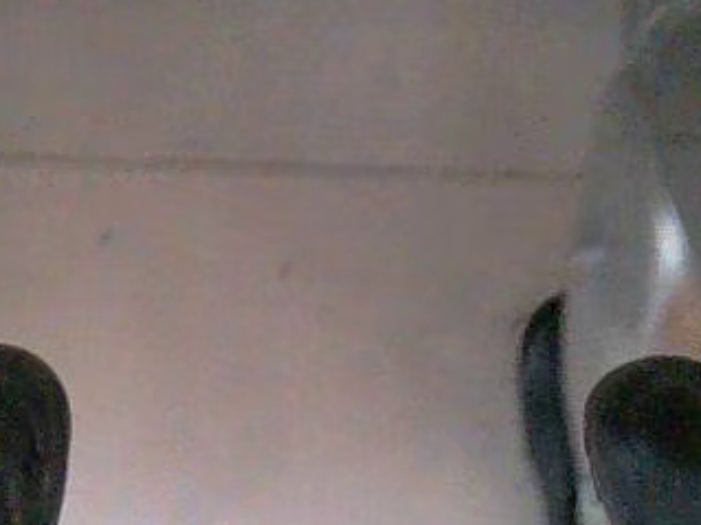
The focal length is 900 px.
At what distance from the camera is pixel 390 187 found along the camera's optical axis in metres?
0.543

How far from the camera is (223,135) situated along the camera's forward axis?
21.27 inches

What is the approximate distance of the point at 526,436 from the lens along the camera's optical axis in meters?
0.537

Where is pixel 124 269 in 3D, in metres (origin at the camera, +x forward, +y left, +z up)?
(0.536, 0.137, -0.004)

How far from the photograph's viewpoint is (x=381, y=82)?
1.784ft

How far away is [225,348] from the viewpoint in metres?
0.538

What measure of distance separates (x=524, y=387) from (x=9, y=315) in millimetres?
312

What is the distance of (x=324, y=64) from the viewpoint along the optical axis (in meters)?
0.543

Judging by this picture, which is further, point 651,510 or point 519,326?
point 519,326

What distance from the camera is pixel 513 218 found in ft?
1.787

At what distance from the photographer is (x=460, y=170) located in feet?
1.786

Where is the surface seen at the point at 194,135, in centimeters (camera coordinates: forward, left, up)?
(54.0, 9.3, 7.6)

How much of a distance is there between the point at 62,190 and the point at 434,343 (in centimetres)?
24.2

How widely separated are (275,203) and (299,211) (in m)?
0.015

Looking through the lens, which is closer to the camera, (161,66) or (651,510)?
(651,510)

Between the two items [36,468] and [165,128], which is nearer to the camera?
[36,468]

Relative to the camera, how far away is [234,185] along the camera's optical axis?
1.771 ft

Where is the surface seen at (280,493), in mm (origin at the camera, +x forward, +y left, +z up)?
(540, 43, -142)

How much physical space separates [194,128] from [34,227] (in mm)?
114

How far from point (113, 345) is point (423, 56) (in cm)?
25.2

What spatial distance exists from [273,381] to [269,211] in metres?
0.102
